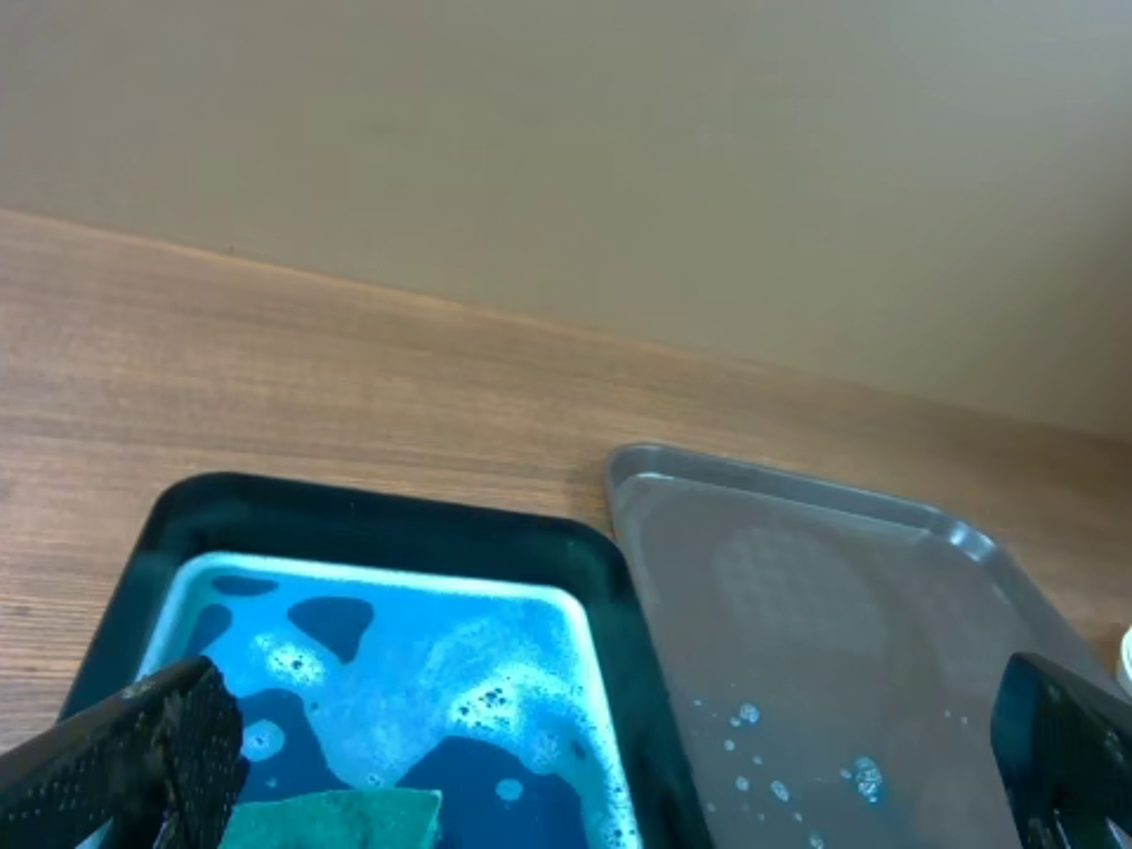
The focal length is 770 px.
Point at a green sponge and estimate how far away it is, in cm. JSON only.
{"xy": [343, 817], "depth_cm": 21.2}
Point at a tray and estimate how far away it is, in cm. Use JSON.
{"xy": [420, 633], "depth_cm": 31.4}
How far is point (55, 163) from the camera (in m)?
0.496
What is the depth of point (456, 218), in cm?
58.1
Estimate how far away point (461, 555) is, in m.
0.338
